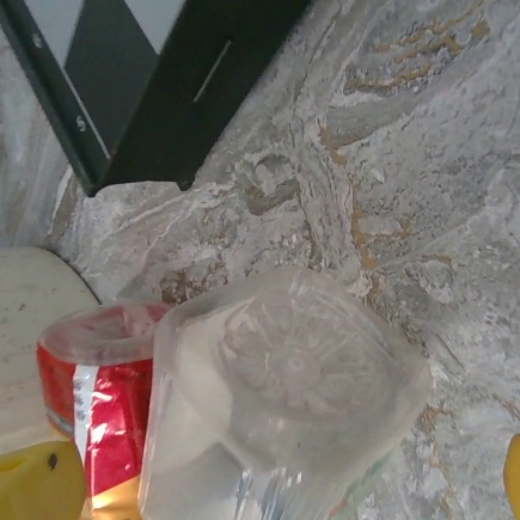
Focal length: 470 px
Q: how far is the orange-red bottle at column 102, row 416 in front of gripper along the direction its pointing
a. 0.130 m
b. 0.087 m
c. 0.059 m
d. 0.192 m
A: c
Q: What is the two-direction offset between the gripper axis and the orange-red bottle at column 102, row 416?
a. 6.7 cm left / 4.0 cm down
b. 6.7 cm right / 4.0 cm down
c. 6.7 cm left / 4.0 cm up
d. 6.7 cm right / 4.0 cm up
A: a
